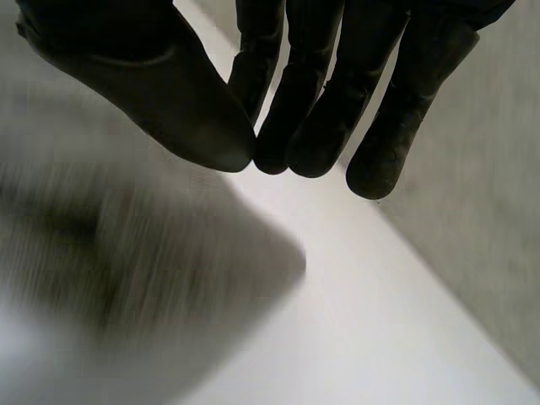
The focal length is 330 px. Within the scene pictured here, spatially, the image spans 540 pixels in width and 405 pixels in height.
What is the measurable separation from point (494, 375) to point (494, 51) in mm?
487

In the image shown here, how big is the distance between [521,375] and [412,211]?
31.3 cm

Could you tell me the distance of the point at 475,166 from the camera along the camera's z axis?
0.548 metres

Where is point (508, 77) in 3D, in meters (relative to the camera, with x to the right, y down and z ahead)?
(0.376, -0.191, 0.512)

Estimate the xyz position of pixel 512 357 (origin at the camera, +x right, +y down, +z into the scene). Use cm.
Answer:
(40.7, 26.2, 54.6)

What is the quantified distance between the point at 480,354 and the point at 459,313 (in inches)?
2.95

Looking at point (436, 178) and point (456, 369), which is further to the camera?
point (436, 178)

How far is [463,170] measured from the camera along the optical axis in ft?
1.831

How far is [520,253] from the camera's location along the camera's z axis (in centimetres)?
52.7

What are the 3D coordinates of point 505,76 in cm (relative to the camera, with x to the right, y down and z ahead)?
(37.2, -19.2, 51.3)

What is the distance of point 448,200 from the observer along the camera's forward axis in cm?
57.6

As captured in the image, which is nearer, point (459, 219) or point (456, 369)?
point (456, 369)

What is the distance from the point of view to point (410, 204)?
61.1 cm

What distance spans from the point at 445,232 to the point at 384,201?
0.386 ft

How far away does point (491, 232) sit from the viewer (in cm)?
54.5

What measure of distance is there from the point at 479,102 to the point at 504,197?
15.9 cm

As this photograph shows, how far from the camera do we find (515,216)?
0.525 metres

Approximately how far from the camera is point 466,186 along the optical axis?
559 mm

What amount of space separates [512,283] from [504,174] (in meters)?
0.180

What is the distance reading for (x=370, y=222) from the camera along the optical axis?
565 mm
